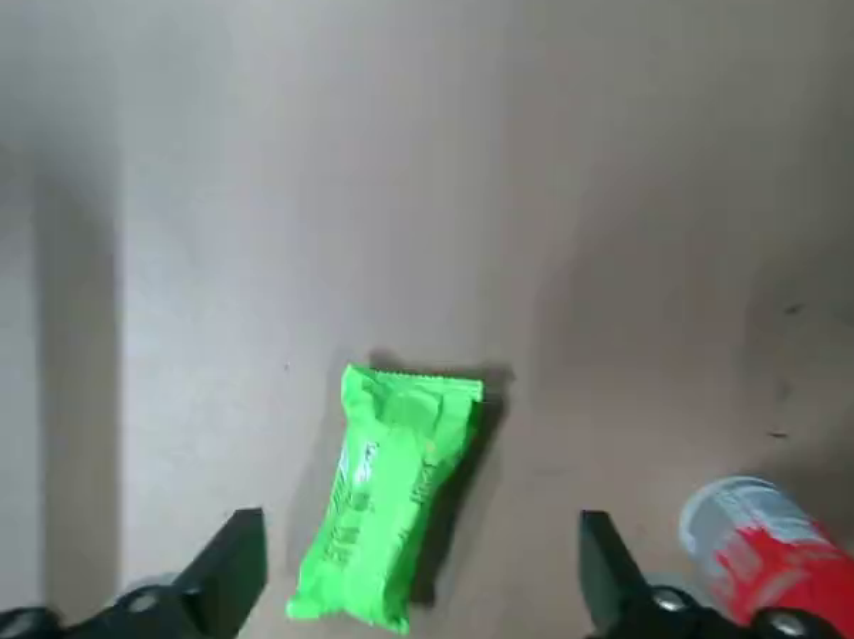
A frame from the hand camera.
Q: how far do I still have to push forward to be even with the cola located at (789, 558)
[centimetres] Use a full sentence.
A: To be level with the cola located at (789, 558), the gripper must still advance 3.2 centimetres.
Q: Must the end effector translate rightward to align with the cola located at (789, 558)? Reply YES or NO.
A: YES
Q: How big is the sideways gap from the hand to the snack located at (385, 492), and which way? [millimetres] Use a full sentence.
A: In the left-right direction, the snack located at (385, 492) is displaced from the claw by 20 millimetres left.
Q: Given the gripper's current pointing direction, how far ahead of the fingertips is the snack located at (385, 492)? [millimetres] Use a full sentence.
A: The gripper's remaining advance to be level with the snack located at (385, 492) is 62 millimetres.
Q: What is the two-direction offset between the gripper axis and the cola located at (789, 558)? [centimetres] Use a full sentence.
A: The in-plane displacement from the gripper axis to the cola located at (789, 558) amounts to 12.4 centimetres right and 3.1 centimetres down.
